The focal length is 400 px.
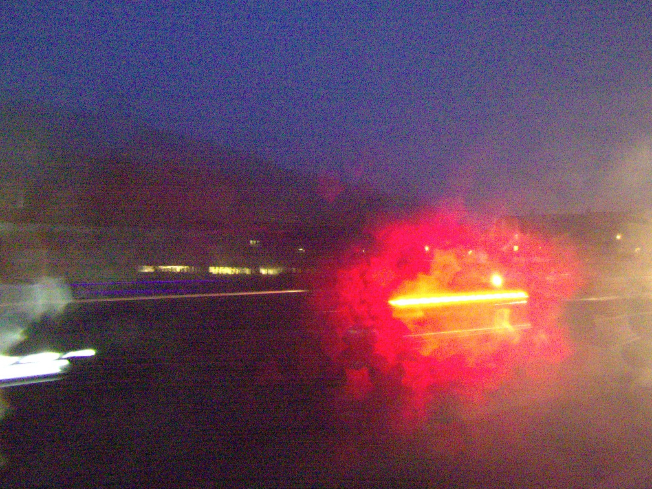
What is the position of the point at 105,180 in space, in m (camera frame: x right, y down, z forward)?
(-11.77, -3.27, 21.18)

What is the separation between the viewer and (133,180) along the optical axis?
21.8 meters

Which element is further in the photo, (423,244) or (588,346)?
(588,346)

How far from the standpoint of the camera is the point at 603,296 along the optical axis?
12441 mm

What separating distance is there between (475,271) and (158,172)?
22231 millimetres

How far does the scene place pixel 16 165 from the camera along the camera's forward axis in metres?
28.5

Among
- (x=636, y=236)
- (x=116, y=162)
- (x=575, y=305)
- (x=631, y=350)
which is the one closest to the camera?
(x=631, y=350)

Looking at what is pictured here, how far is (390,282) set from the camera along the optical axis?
325 cm

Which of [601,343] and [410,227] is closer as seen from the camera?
[410,227]

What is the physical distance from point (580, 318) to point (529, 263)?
40.7 metres

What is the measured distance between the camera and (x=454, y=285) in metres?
3.53

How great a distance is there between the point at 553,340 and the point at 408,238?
2434mm

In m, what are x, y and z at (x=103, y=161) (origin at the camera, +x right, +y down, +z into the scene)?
(-11.99, -4.30, 21.34)

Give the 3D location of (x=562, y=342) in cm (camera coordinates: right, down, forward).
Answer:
(270, 107, 465)

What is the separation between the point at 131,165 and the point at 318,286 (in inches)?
852

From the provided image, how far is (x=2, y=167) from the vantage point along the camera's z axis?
2908 cm

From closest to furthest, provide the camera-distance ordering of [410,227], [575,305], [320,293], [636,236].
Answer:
[320,293] → [410,227] → [575,305] → [636,236]

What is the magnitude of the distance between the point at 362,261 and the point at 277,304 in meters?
1.09

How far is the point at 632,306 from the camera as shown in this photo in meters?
10.9

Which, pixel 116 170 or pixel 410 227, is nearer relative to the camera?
pixel 410 227

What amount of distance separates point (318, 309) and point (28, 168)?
113ft

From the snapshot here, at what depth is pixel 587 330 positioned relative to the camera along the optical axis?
7.68 metres

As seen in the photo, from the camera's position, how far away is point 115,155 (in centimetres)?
2131
